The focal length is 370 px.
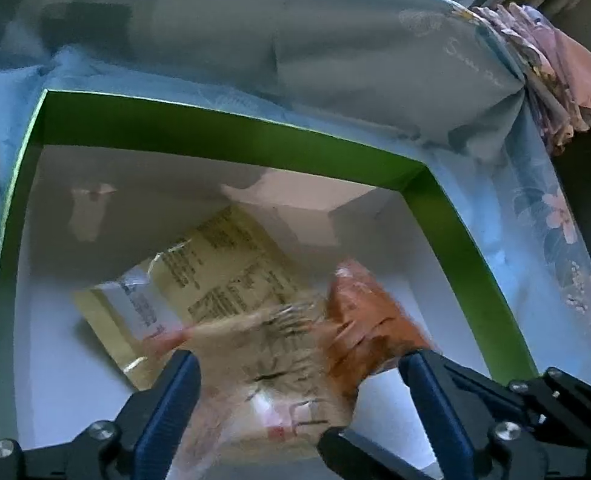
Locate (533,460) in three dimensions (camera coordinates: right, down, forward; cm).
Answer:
(5.0, 4.6, 5.6)

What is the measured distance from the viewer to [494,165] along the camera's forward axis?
0.586 m

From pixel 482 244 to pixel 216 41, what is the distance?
37.5cm

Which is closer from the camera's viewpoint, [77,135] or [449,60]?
[77,135]

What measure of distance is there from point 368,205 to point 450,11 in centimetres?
38.9

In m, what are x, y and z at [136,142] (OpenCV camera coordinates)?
(-0.086, -0.054, 0.185)

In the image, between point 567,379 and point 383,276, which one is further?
point 383,276

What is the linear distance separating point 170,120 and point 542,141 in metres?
0.700

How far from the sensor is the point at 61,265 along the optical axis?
16.5 centimetres

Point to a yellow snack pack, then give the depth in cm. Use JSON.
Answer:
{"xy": [211, 278], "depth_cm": 19.5}

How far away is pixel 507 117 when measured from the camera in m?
0.592

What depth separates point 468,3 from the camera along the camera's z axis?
1.060 meters

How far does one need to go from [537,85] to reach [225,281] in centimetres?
73.1

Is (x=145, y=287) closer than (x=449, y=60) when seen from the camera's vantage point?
Yes

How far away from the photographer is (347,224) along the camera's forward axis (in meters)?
0.299

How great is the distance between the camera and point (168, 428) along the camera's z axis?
8.2cm

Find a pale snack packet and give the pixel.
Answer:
(272,381)

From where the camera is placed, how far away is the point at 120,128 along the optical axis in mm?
174

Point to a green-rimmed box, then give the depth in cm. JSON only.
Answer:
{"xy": [466, 253], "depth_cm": 24.6}

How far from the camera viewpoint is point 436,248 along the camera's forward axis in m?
0.269
